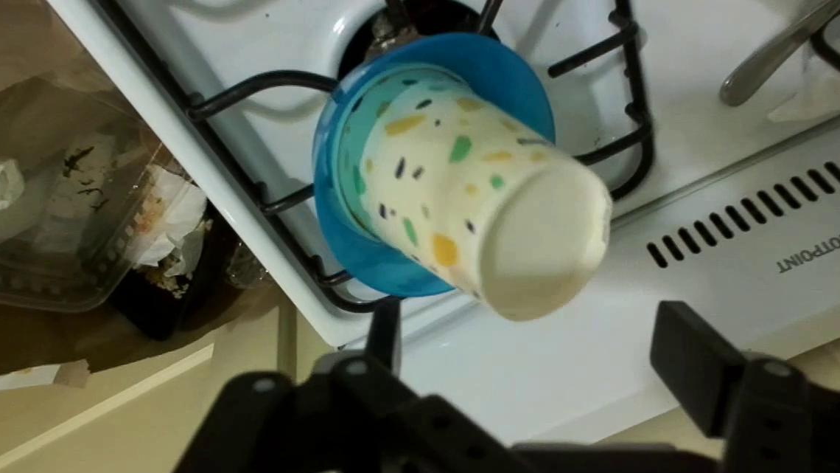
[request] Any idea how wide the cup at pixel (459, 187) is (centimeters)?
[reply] 6.2 centimeters
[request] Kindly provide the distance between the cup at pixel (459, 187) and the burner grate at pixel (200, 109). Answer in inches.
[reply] 5.5 inches
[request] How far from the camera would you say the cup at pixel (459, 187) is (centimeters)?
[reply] 17.8 centimeters
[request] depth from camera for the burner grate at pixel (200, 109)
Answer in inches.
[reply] 9.7 inches
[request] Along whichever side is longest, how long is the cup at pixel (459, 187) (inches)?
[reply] 4.6 inches
